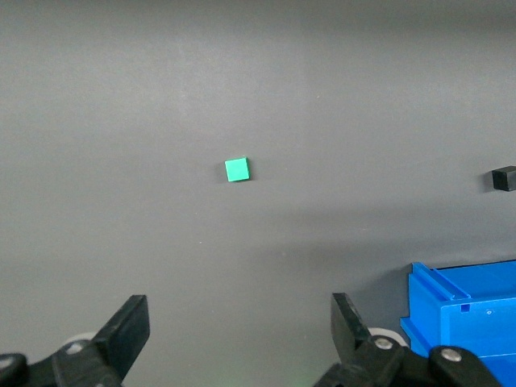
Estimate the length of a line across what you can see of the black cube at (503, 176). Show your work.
True size ≈ 3.9 cm
Opposite edges: (503, 168), (503, 189)
Size in the image = 189 - 168 = 21 px
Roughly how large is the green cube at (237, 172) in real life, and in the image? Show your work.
True size ≈ 3.8 cm
Opposite edges: (235, 158), (239, 180)
Size in the image = sqrt((239 - 235)^2 + (180 - 158)^2) = 22 px
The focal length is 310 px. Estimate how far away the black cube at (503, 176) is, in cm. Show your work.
Distance = focal length * true size / size in the image = 310 * 3.9 / 21 = 57.6 cm
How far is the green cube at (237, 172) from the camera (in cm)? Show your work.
Distance = focal length * true size / size in the image = 310 * 3.8 / 22 = 53.5 cm
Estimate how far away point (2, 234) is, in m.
0.594
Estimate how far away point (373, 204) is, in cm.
57.5
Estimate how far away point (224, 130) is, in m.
0.553
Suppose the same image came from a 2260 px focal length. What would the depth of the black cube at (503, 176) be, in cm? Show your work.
Distance = focal length * true size / size in the image = 2260 * 3.9 / 21 = 419.7 cm
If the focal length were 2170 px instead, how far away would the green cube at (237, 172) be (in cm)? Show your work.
Distance = focal length * true size / size in the image = 2170 * 3.8 / 22 = 374.8 cm
